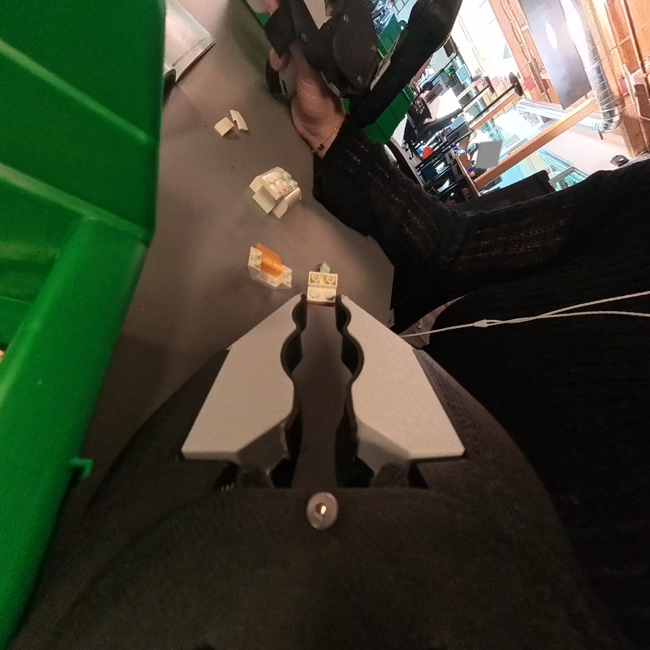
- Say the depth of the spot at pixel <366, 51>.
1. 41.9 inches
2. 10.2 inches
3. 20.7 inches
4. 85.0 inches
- 2
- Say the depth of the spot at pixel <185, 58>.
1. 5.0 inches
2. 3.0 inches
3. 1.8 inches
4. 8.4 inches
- 4
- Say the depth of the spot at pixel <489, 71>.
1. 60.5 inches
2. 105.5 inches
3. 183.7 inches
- 3
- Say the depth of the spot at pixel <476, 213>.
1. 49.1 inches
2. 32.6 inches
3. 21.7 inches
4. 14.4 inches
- 4
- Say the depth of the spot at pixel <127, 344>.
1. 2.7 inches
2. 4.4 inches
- 2
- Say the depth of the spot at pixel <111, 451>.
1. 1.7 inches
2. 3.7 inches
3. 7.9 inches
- 2
